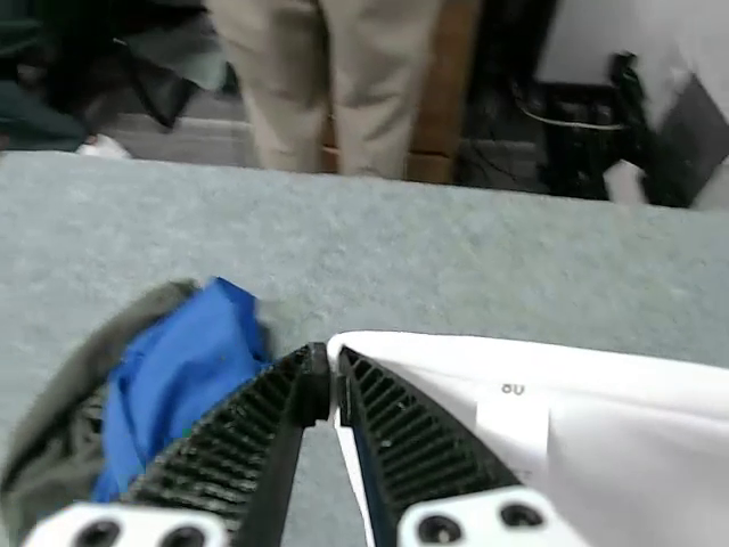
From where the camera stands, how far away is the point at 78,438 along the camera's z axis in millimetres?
421

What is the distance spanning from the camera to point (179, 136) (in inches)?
61.17

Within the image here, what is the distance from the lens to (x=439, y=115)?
1.090 m

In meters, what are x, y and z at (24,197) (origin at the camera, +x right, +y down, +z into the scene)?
(-0.398, -0.084, 0.633)

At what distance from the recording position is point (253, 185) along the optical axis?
600 millimetres

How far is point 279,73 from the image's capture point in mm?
768

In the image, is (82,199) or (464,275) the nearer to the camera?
(464,275)

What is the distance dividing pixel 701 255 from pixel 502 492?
0.502 metres

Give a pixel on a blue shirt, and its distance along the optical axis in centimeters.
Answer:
[182,365], 39.8 centimeters

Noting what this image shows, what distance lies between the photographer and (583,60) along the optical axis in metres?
1.315

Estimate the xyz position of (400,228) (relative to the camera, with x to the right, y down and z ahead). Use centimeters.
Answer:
(5.0, -3.9, 53.6)

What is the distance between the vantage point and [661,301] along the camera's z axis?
1.492 feet

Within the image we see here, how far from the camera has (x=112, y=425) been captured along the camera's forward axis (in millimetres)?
391

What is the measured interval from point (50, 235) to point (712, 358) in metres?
0.661

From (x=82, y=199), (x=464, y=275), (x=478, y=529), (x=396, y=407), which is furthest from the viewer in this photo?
(x=82, y=199)

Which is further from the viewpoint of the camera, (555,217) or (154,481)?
(555,217)

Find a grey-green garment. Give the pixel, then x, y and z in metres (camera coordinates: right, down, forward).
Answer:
[57,446], at (-0.239, 0.146, 0.422)

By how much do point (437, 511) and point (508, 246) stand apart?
0.460 metres

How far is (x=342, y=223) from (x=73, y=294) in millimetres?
284
